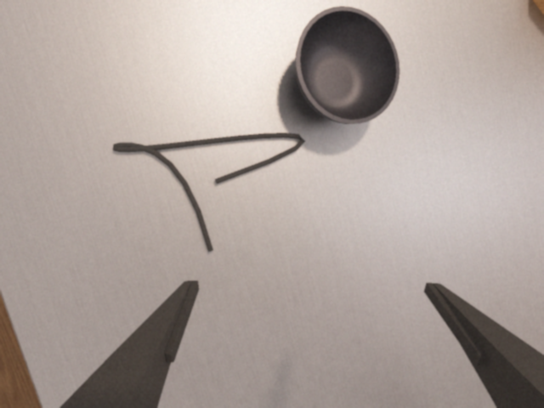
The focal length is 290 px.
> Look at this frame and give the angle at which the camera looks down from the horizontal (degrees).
75°
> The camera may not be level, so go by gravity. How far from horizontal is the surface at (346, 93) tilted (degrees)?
0°
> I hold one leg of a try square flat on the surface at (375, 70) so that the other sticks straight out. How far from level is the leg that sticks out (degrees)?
36°
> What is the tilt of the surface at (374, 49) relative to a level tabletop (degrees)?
61°
